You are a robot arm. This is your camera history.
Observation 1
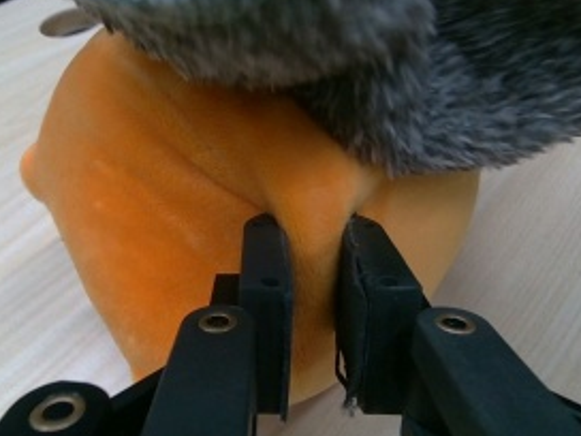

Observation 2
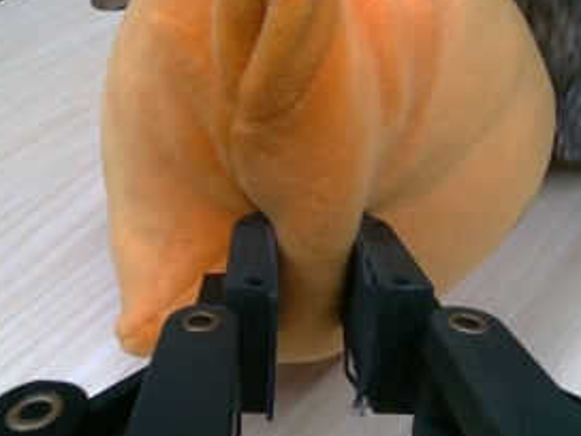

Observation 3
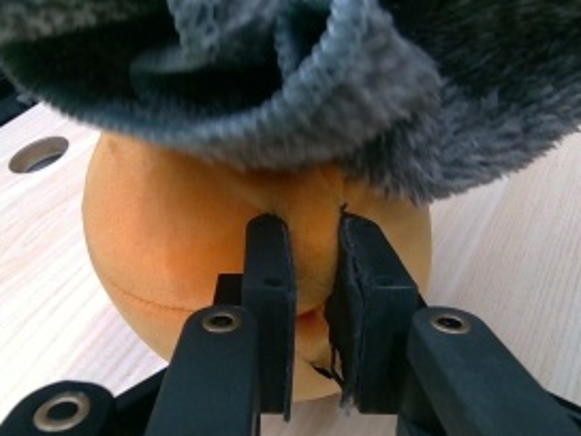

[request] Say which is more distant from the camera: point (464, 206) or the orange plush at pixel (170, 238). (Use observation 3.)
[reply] Point (464, 206)
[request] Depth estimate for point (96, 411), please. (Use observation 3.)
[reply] 5.7 centimeters
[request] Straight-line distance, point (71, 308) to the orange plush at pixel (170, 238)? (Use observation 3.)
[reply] 17.2 centimeters
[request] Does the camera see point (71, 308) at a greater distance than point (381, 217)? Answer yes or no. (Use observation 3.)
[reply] Yes
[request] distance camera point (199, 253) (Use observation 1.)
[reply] 11.1 centimeters
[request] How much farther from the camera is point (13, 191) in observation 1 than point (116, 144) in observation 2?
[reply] 12.8 centimeters
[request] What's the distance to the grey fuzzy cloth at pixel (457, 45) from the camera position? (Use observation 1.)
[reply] 10.8 centimeters
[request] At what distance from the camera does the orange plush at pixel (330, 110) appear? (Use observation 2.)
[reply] 8.4 centimeters
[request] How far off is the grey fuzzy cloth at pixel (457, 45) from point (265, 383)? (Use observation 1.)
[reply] 8.5 centimeters
